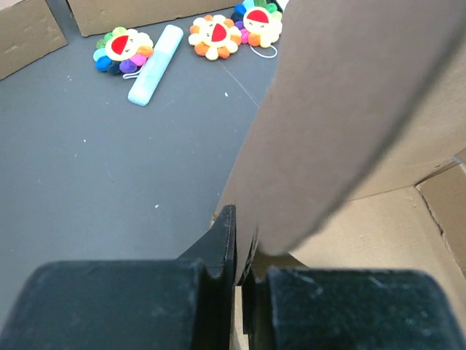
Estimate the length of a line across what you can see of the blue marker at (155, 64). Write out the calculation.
Physical size: about 2.2 cm
Edge pixels: (147, 60), (164, 70)
Size in the image = sqrt((164 - 147)^2 + (70 - 60)^2) = 20 px
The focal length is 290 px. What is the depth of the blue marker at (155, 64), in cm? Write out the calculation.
Distance from the camera = focal length * physical size / size in the image = 290 * 2.2 / 20 = 31.9 cm
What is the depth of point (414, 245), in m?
0.30
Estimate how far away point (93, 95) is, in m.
0.32
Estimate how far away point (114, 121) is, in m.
0.31
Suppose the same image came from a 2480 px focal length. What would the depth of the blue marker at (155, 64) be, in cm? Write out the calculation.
Distance from the camera = focal length * physical size / size in the image = 2480 * 2.2 / 20 = 272.8 cm
